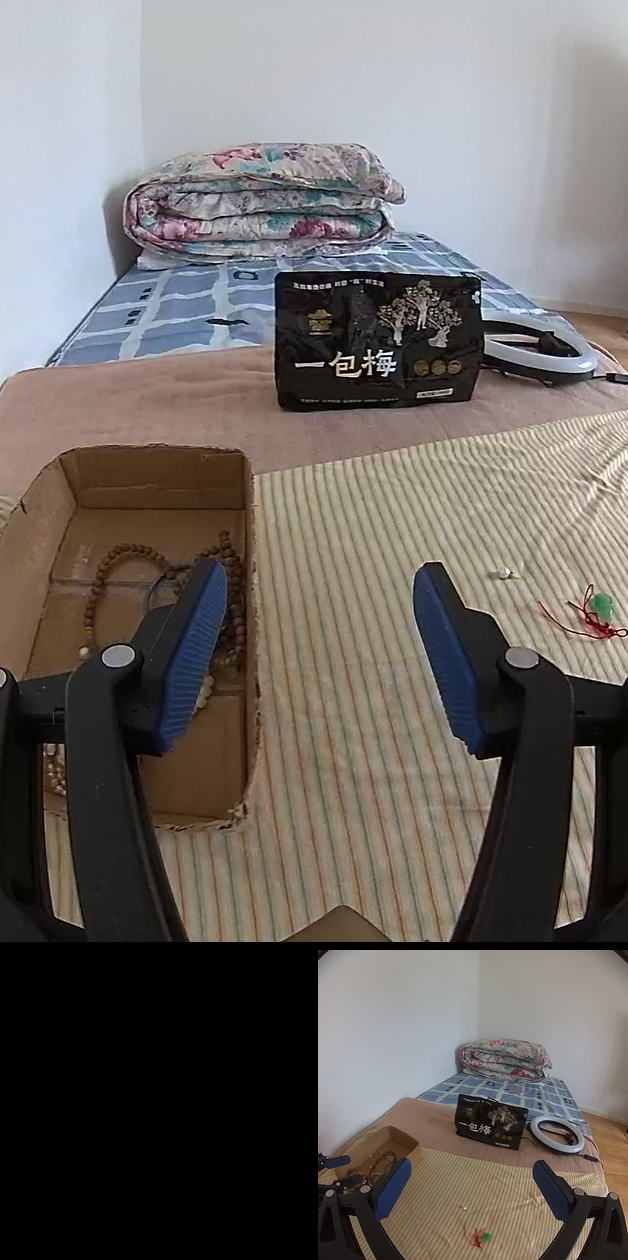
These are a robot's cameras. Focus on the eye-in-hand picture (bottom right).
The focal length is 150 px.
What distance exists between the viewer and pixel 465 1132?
1.680 feet

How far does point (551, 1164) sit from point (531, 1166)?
0.074 meters

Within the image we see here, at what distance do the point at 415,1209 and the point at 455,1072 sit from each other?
1151 millimetres

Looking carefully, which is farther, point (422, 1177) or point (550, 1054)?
point (550, 1054)

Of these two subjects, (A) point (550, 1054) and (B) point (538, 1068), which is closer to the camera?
(B) point (538, 1068)

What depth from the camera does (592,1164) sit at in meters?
0.375

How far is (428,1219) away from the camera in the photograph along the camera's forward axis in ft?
0.808

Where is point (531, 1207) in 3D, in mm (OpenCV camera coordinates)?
(148, 249, 276)

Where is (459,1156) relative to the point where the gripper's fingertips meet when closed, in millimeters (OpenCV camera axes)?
(-39, 111, 304)

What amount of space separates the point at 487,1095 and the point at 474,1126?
15.80 inches

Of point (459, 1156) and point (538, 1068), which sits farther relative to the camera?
point (538, 1068)

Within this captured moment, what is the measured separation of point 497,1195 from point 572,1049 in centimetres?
157.3

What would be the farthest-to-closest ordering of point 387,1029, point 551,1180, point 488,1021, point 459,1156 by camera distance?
point 488,1021 > point 387,1029 > point 459,1156 > point 551,1180

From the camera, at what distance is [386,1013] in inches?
19.17

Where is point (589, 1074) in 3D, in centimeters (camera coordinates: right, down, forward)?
(129.3, -36.8, 123.5)

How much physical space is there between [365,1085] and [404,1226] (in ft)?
1.799

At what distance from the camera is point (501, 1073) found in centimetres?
116.3

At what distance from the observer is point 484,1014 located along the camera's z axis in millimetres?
1399

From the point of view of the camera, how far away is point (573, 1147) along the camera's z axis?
41.8cm

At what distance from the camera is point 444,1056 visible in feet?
3.453

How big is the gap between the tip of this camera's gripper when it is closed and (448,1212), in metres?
0.252

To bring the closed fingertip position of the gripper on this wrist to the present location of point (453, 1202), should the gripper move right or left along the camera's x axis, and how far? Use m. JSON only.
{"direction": "left", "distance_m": 0.044}

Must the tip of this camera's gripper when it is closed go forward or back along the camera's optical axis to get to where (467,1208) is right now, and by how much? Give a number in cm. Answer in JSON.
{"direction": "forward", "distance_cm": 15.6}

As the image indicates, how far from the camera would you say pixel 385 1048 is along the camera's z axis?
0.554 meters

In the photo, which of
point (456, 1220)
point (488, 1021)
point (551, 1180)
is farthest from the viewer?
point (488, 1021)

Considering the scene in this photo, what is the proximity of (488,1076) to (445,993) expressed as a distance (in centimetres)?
76.0

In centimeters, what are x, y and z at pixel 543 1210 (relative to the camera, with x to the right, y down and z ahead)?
(17.8, 25.8, 26.1)
